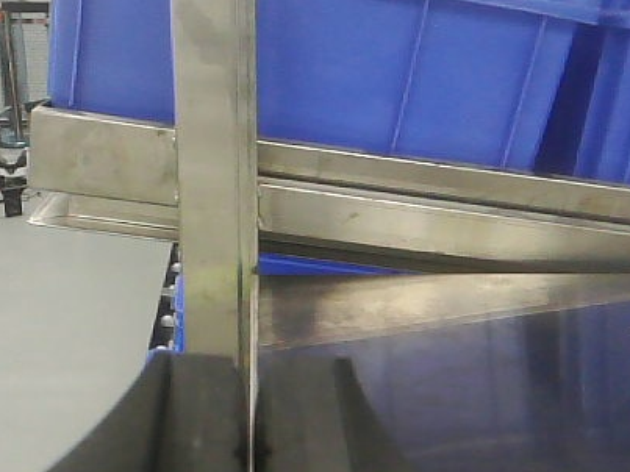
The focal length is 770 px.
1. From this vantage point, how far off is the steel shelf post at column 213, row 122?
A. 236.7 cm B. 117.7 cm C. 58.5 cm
C
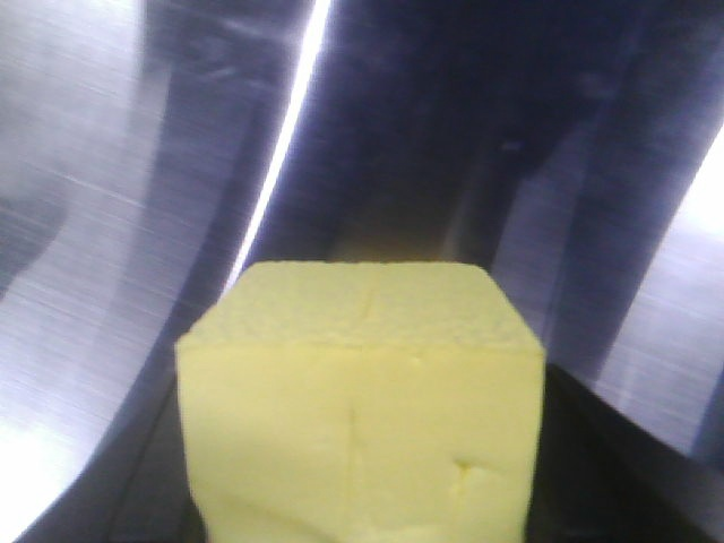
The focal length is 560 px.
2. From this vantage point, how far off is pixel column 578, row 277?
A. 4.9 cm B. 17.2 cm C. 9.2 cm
B
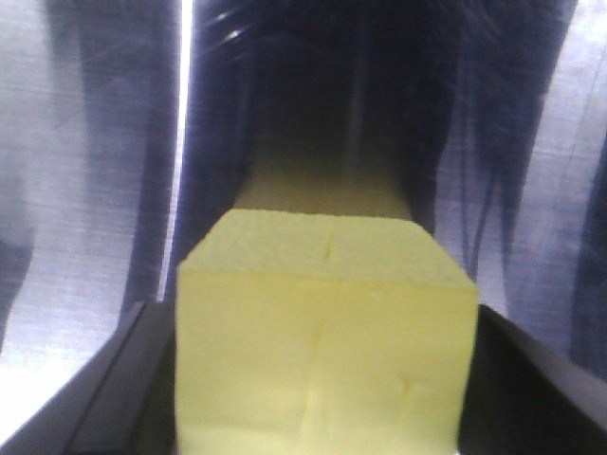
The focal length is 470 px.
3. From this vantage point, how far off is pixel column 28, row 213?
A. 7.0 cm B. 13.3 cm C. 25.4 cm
B
